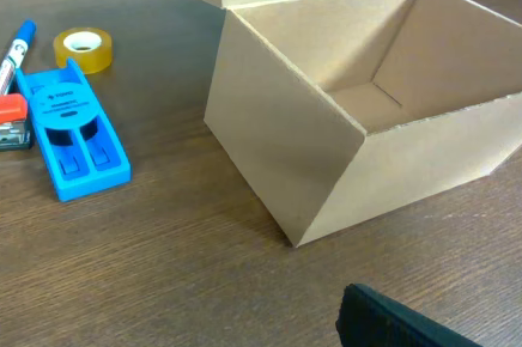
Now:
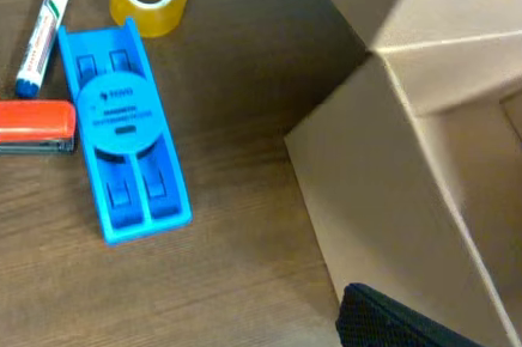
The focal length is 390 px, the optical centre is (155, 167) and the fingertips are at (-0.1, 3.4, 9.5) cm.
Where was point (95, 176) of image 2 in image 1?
[46, 144]
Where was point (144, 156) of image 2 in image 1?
[88, 138]
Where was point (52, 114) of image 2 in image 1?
[7, 103]
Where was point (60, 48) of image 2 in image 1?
[17, 81]
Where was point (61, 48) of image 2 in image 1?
[18, 81]
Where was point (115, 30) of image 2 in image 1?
[60, 70]
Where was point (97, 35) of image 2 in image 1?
[46, 73]
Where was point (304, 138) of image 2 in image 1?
[212, 102]
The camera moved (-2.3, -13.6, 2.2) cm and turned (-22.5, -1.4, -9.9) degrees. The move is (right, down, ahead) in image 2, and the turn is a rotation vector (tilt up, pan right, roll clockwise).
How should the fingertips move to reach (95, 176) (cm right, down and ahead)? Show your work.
In image 1: (46, 144)
Lens distortion: small
With the camera's turn undone = (46, 144) rotated by (22.5, 1.4, 9.9) degrees = (64, -42)
Parallax in y = -42 - 176 = -218 px
Pixels from centre = -42 - 167 = -209 px
Depth = (focal length * move down - pixels from centre * move ahead) / parallax = (390 * (-13.6) - (-209) * 2.2) / (-218) = (-5304 - (-459.8)) / (-218) = -4844.2 / (-218) = 22.2 cm
Right of the camera = (x - centre x) * depth / focal length = (95 - 155) * 22.2 / 390 = -3.4 cm
Down from the camera = (y - centre y) * depth / focal length = (176 - 167) * 22.2 / 390 = 0.5 cm
From the fingertips = (right, down, depth) - fingertips = (-3.4, 0.5, 22.2) - (-0.1, 3.4, 9.5) = (-3.3, -2.9, 12.7) cm
Would the fingertips close on that exact spot? no
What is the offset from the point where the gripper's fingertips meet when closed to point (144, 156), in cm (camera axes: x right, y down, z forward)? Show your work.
In image 1: (88, 138)
Lens distortion: small
With the camera's turn undone = (88, 138) rotated by (22.5, 1.4, 9.9) degrees = (111, -41)
Parallax in y = -41 - 156 = -197 px
Pixels from centre = -41 - 167 = -208 px
Depth = (focal length * move down - pixels from centre * move ahead) / parallax = (390 * (-13.6) - (-208) * 2.2) / (-197) = (-5304 - (-457.6)) / (-197) = -4846.4 / (-197) = 24.6 cm
Right of the camera = (x - centre x) * depth / focal length = (144 - 155) * 24.6 / 390 = -0.7 cm
Down from the camera = (y - centre y) * depth / focal length = (156 - 167) * 24.6 / 390 = -0.7 cm
From the fingertips = (right, down, depth) - fingertips = (-0.7, -0.7, 24.6) - (-0.1, 3.4, 9.5) = (-0.6, -4.1, 15.1) cm
Would the fingertips close on that exact spot? no
